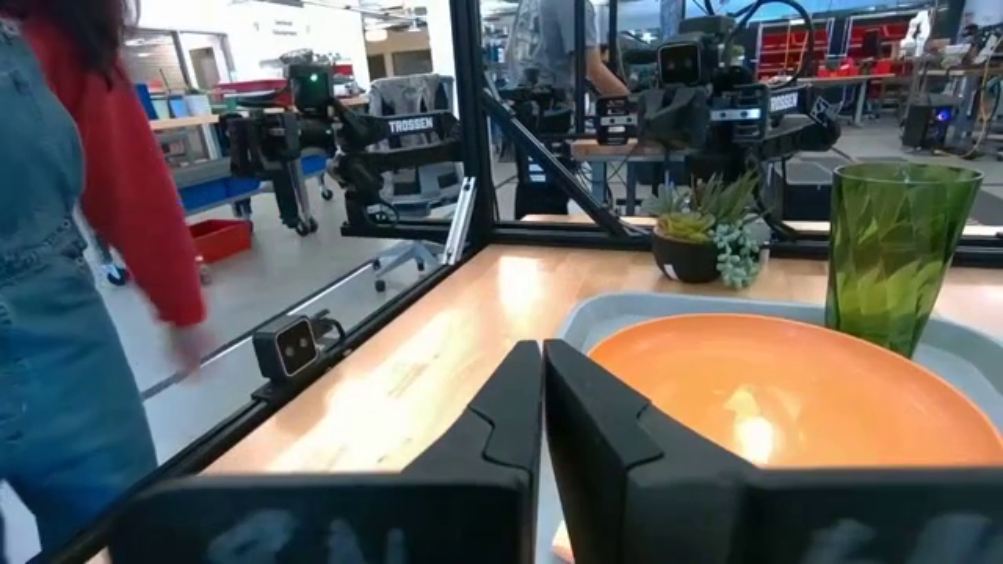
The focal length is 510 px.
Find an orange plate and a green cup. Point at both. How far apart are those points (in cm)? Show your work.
Orange plate: pixel (785, 389), depth ≈ 38.4 cm
Green cup: pixel (900, 201), depth ≈ 36.3 cm
Gap in the image plane ≈ 15.7 cm
Depth gap = 38.4 − 36.3 = 2.1 cm
Distance = √(gap in the image plane² + depth gap²) = √(15.7² + 2.1²) = 15.8 cm
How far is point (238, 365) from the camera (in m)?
2.265
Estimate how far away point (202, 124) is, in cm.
312.9
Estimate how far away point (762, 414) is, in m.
0.360
